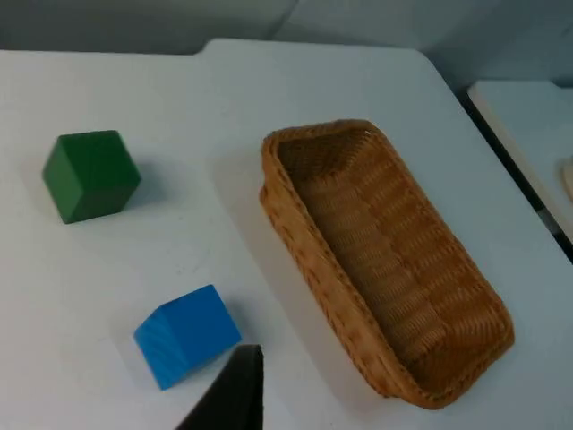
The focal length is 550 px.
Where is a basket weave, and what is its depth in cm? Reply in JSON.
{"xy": [421, 322], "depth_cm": 59.6}
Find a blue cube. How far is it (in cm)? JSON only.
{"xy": [190, 329], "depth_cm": 38.8}
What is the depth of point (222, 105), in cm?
62.1
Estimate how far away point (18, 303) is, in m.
0.383
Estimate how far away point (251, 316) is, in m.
0.484
